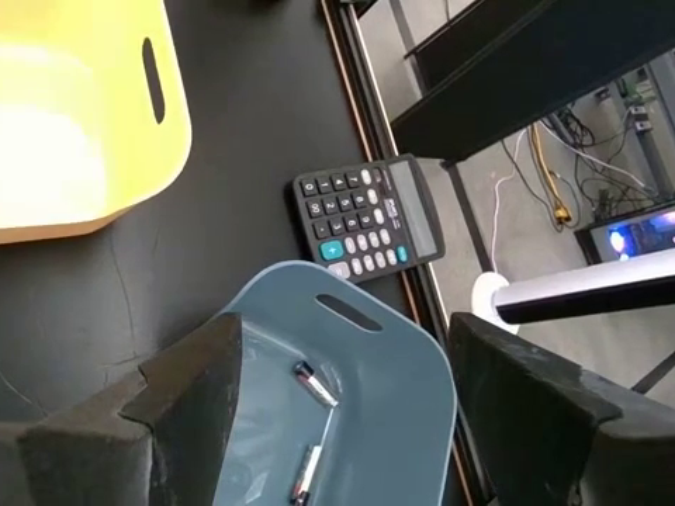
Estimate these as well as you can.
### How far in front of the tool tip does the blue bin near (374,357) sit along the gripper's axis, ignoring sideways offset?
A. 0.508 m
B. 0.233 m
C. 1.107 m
B. 0.233 m

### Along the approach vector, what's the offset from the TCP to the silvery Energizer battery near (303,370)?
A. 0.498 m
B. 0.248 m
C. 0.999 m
B. 0.248 m

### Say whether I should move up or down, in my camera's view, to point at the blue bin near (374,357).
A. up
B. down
B. down

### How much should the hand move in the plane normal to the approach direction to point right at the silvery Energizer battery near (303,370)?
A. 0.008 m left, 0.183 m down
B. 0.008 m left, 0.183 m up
A. 0.008 m left, 0.183 m down

